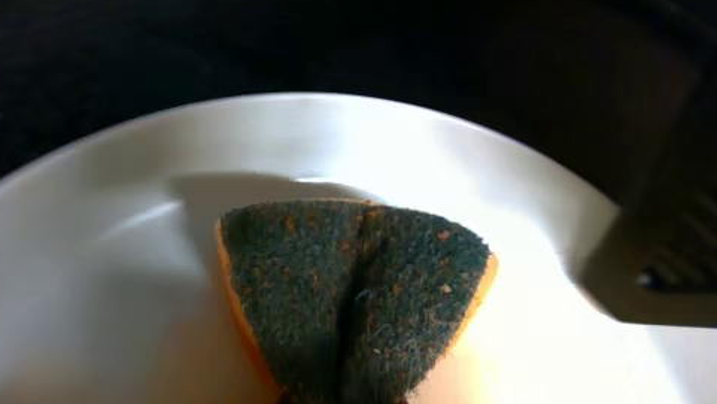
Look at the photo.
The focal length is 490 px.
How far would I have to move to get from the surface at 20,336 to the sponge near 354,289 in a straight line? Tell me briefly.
Close to 0.068 meters.
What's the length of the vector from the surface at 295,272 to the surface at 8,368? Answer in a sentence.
It's about 0.061 meters.
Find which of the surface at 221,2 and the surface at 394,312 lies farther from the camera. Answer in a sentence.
That's the surface at 221,2.
